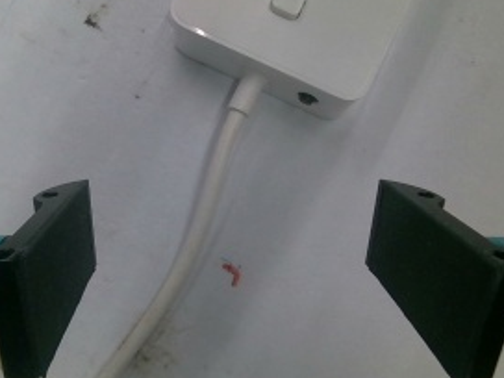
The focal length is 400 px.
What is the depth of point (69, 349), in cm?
18.7
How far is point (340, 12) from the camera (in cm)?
15.7
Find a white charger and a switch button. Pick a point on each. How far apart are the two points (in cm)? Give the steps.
White charger: pixel (301, 30), depth ≈ 15.7 cm
Switch button: pixel (288, 2), depth ≈ 15.7 cm
Difference across the image ≈ 1.2 cm
Depth difference = 15.7 - 15.7 = 0.0 cm
Total distance = sqrt(difference across the image^2 + depth difference^2) = sqrt(1.2^2 + 0.0^2) = 1.2 cm
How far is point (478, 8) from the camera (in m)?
0.183
